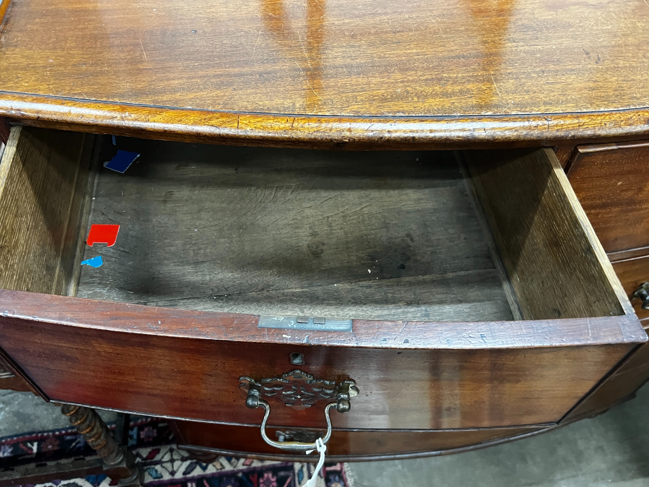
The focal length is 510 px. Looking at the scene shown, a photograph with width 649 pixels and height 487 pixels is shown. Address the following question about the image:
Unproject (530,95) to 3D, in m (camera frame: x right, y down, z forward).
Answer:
(0.20, -0.15, 0.51)

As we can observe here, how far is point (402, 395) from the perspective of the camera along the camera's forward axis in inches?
19.1

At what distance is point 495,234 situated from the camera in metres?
0.73

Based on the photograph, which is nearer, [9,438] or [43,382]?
[43,382]

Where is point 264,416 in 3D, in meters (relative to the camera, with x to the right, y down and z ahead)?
(-0.06, 0.16, 0.48)

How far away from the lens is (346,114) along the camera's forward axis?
0.49m

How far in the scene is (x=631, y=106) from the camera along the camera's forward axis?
0.50 metres

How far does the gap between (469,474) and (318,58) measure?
828 millimetres

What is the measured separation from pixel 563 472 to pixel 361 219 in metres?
0.67

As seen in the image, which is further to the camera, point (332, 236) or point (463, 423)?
point (332, 236)

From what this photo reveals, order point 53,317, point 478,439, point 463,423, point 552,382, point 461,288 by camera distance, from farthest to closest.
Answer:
point 478,439 > point 461,288 > point 463,423 > point 552,382 > point 53,317

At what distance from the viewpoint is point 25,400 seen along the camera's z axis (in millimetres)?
1049

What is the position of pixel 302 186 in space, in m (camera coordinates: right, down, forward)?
(-0.03, -0.09, 0.79)

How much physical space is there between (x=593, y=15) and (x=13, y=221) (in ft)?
2.27

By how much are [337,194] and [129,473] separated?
618 millimetres

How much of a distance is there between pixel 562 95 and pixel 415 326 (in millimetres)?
289

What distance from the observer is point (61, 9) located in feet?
2.00

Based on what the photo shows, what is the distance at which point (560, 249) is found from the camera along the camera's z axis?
549 millimetres

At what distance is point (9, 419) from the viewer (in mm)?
1023

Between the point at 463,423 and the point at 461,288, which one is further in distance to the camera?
the point at 461,288

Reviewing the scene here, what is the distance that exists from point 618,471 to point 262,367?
0.89 metres

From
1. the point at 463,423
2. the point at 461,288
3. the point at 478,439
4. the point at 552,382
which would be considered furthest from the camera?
the point at 478,439

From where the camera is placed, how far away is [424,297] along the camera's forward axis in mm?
667
